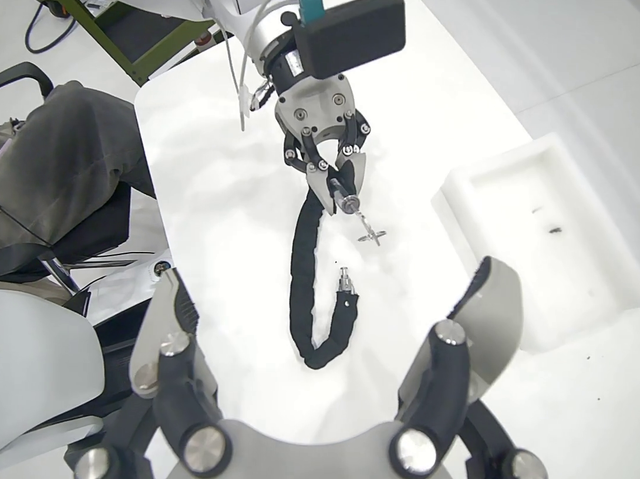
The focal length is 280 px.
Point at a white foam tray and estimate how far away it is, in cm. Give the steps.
Pixel: (526, 207)
Opposite edges: (490, 158), (589, 330)
Span in the image = √((589 - 490)² + (330 - 158)²) = 198 px
Physical span ≈ 26.1 cm
Depth = focal length × physical span / span in the image = 280 × 26.1 / 198 = 36.9 cm
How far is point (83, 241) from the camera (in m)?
0.648
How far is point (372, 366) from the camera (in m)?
0.390
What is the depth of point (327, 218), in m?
0.445
